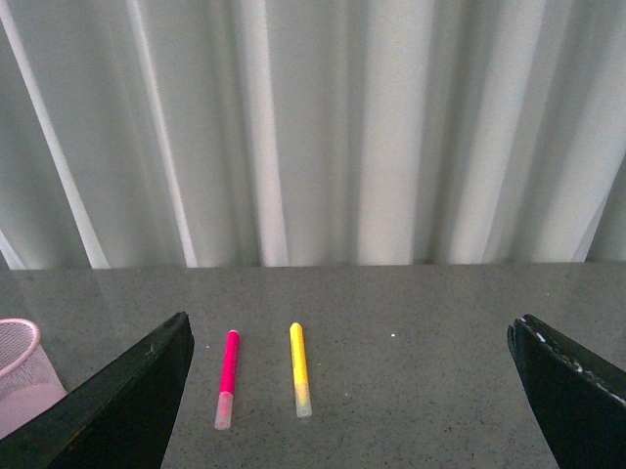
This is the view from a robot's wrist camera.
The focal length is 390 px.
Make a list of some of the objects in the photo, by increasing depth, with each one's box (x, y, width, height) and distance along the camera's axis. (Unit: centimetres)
pink cup: [0, 319, 67, 120], 36.5 cm
yellow marker: [290, 322, 22, 95], 41.1 cm
pink marker: [215, 330, 25, 100], 43.1 cm
white curtain: [0, 0, 626, 269], 59.7 cm

